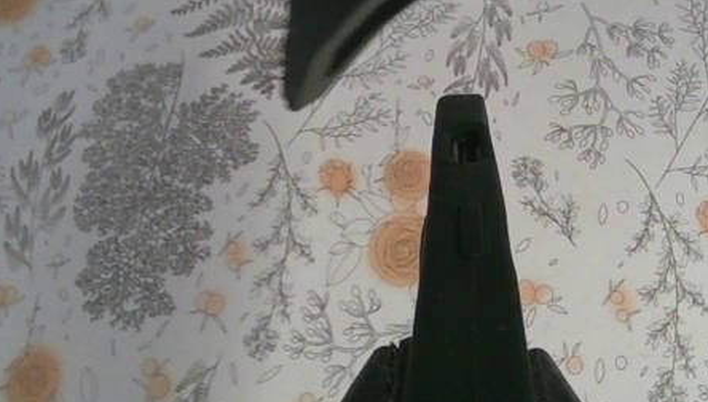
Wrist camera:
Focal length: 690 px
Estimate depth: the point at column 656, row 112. 360 millimeters
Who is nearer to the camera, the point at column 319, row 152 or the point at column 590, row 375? the point at column 590, row 375
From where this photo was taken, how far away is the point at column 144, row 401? 374 millimeters
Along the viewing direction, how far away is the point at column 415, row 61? 395 millimeters
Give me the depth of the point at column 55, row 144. 424 millimeters
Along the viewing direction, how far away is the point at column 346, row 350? 360 millimeters
